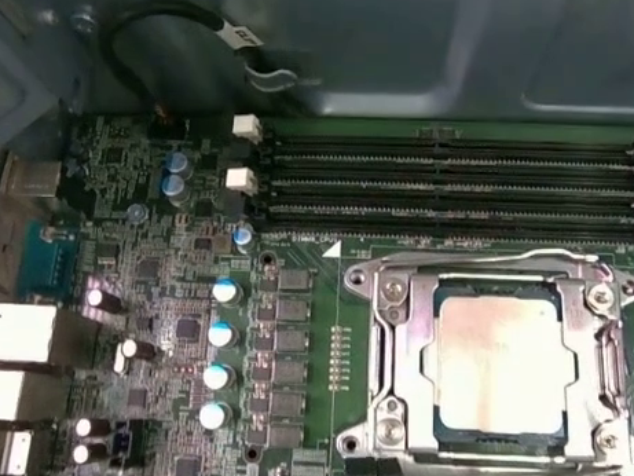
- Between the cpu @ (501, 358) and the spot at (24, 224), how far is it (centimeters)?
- around 16.6 cm
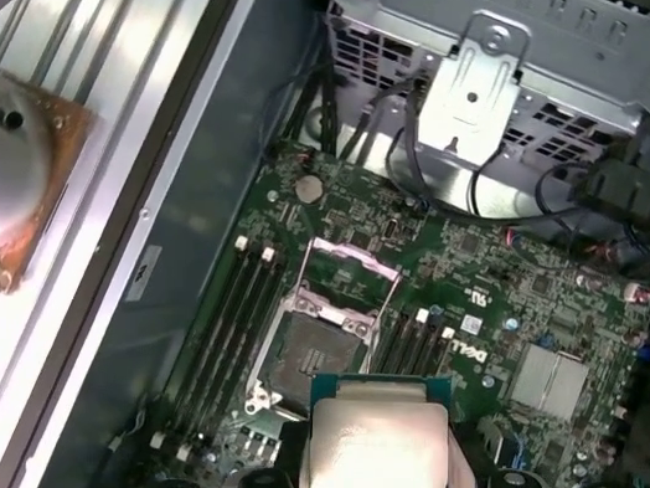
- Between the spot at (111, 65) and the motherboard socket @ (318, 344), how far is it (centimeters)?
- around 27.8 cm
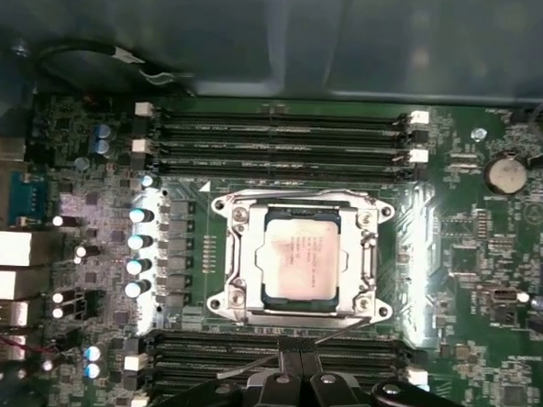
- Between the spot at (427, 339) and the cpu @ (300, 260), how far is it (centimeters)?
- around 8.5 cm
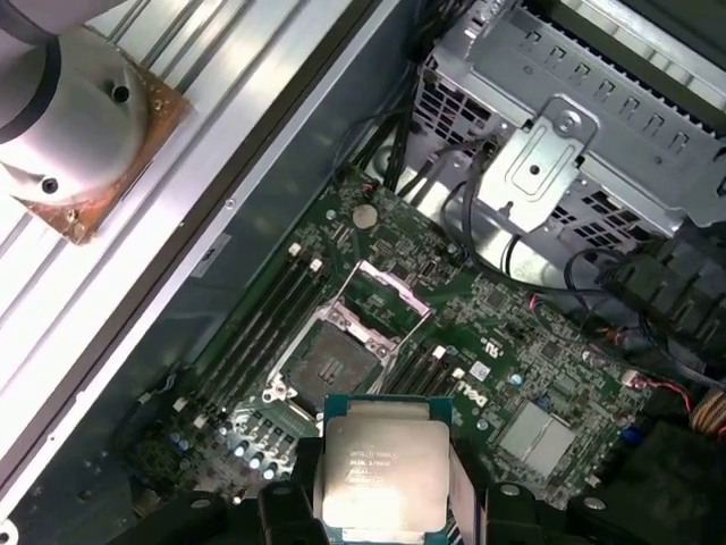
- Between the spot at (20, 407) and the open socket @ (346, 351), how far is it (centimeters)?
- around 28.5 cm
